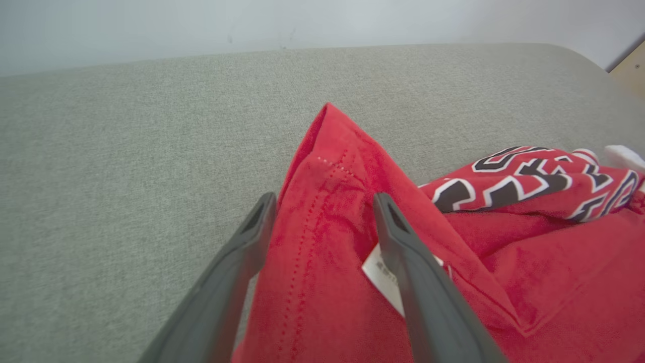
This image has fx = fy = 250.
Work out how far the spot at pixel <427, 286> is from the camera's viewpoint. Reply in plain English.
It's 6.3 centimetres away.
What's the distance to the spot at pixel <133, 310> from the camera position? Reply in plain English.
Close to 11.1 centimetres.
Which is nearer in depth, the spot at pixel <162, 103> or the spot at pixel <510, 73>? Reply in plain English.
Looks like the spot at pixel <162, 103>.
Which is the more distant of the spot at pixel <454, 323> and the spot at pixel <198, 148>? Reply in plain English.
I think the spot at pixel <198, 148>.
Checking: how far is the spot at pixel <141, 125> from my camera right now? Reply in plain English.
About 17.3 centimetres from the camera.
